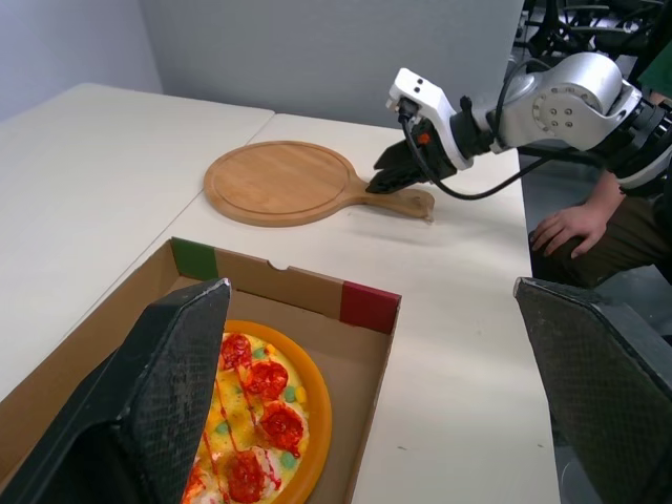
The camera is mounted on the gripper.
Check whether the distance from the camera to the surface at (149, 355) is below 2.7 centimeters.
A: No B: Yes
A

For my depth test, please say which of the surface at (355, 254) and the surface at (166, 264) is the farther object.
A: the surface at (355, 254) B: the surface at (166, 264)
A

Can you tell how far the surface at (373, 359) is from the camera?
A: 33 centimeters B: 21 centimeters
A

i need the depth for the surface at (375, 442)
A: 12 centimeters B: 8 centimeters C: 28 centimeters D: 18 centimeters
C

